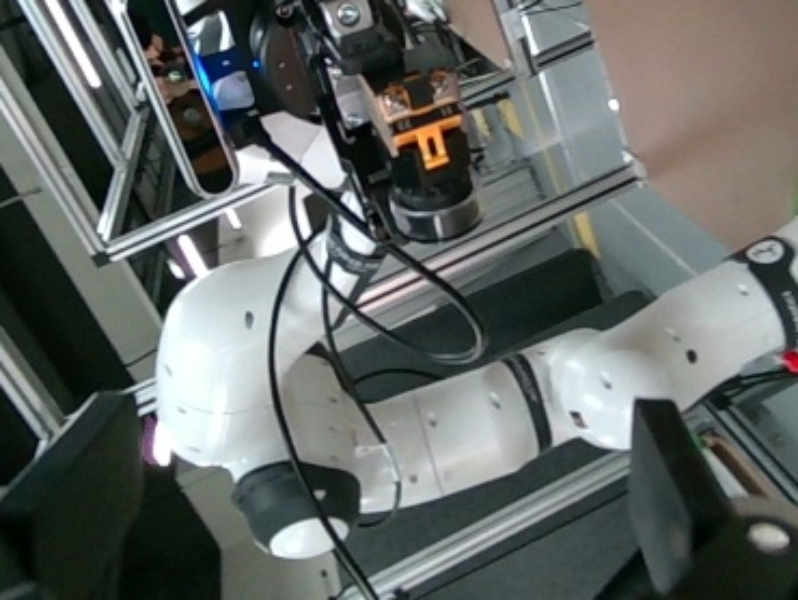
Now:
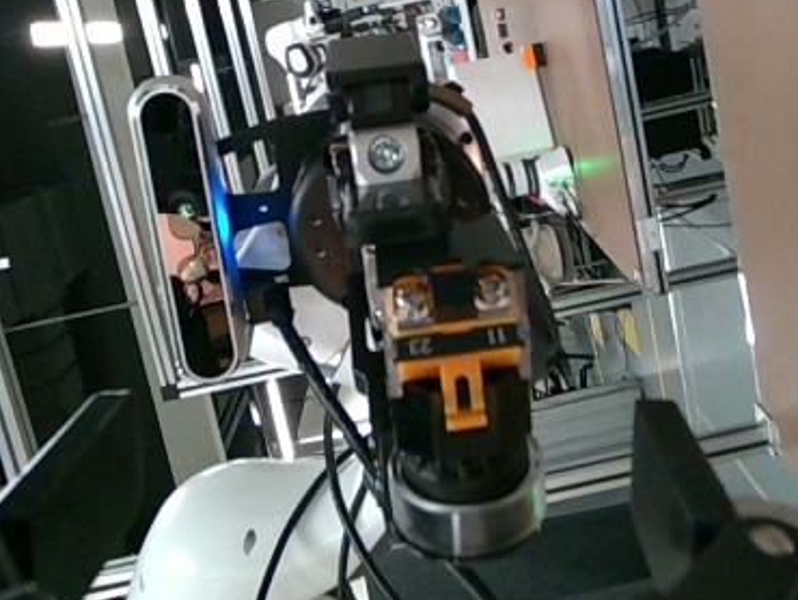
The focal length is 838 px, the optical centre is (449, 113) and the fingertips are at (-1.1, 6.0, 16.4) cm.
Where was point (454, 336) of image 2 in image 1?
[422, 115]
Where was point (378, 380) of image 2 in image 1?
[368, 157]
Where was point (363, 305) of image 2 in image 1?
[336, 114]
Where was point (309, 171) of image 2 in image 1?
[267, 30]
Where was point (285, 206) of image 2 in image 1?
[248, 58]
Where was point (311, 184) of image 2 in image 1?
[272, 39]
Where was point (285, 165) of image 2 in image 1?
[240, 27]
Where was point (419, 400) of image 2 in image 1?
[408, 156]
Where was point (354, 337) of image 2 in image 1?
[335, 137]
